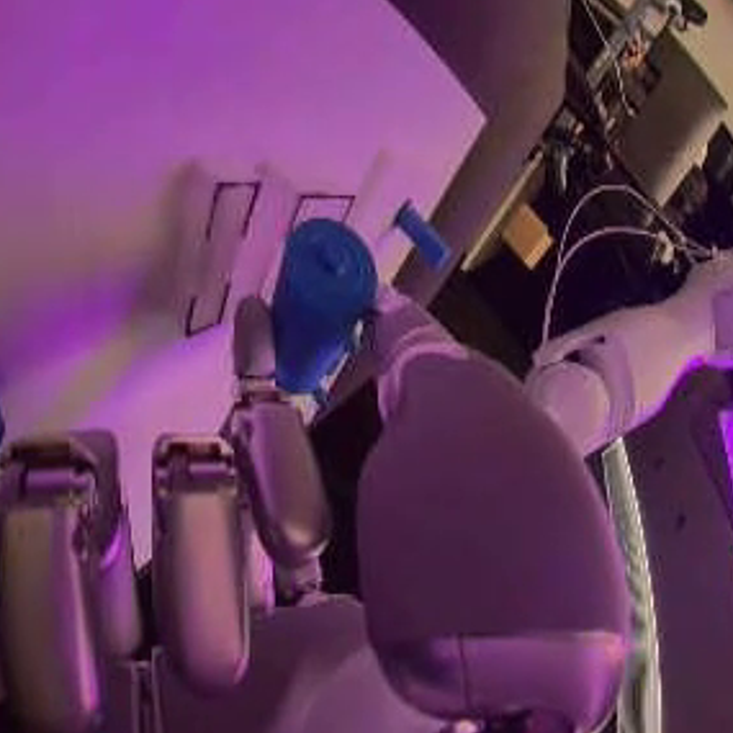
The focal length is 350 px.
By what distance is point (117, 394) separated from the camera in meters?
0.123

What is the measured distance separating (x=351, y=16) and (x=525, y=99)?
0.346 metres

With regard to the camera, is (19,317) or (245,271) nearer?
(19,317)

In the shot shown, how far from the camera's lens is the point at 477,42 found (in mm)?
184

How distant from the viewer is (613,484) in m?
2.467

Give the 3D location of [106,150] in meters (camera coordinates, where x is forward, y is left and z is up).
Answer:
(0.068, 0.066, 0.047)

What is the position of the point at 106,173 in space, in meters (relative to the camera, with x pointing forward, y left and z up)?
(0.071, 0.068, 0.043)

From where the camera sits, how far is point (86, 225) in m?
0.074

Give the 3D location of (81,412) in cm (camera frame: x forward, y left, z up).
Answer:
(10.9, 11.5, -1.3)

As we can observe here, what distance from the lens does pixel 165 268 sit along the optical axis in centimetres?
11.1

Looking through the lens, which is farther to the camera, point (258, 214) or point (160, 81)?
point (258, 214)

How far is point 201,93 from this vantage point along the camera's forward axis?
0.269ft

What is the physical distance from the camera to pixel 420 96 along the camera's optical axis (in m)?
0.176

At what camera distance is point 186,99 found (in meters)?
0.079

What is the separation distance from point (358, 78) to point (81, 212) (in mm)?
114

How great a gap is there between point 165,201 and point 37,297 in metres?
0.046

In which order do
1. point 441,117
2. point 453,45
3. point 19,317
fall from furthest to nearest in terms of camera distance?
point 441,117
point 453,45
point 19,317

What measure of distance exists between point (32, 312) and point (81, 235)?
2.4 centimetres

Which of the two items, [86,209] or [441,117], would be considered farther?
[441,117]

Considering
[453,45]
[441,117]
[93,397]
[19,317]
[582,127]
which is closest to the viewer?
[19,317]

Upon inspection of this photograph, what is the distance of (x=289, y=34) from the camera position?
0.300 feet

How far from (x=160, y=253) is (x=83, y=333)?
0.035m

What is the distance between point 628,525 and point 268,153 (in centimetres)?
305.0
